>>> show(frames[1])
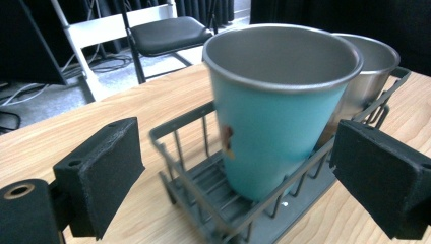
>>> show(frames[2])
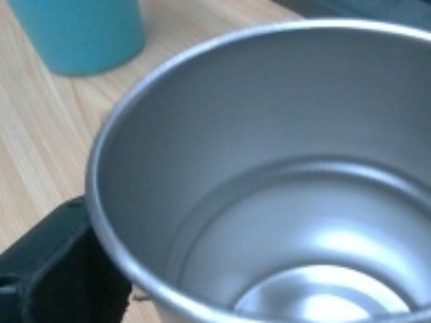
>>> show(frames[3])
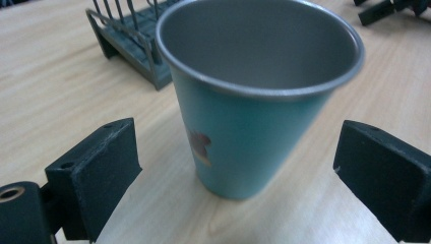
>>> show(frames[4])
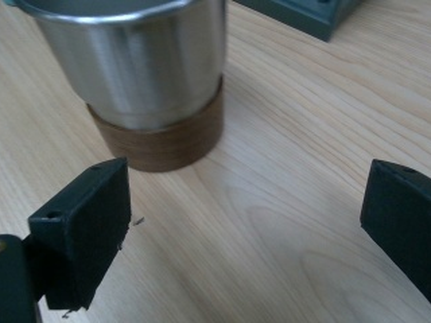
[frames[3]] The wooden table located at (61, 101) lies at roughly 21.9 centimeters from the camera.
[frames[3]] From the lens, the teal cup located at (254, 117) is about 7.9 centimeters away.
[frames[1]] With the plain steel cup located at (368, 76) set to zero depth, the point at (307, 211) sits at 5.0 centimeters.
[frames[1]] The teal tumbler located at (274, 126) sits 11.1 centimeters from the camera.
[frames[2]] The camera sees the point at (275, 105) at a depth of 11.5 centimeters.
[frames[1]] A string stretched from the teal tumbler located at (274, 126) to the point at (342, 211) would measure 16.3 centimeters.
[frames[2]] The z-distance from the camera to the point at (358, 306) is 12.6 centimeters.
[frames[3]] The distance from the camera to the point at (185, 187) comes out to 16.4 centimeters.
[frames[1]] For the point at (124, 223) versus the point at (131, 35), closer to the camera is the point at (124, 223).
